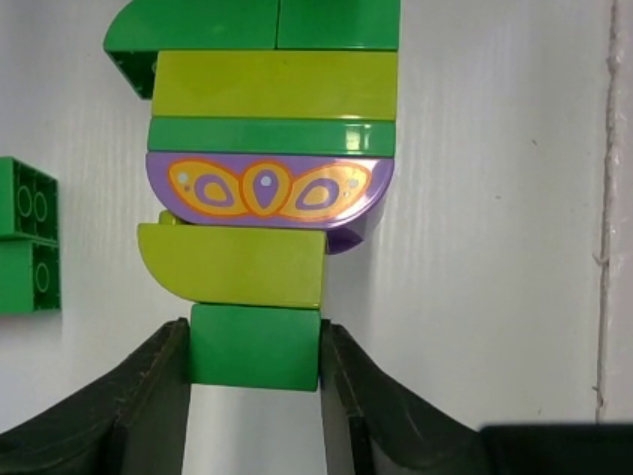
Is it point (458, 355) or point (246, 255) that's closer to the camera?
point (246, 255)
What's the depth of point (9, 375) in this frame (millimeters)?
263 millimeters
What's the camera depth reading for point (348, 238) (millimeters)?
155 millimeters
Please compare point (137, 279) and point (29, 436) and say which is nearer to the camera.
point (29, 436)
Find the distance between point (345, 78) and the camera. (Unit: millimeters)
149 millimeters
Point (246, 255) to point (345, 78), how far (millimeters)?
51 millimeters
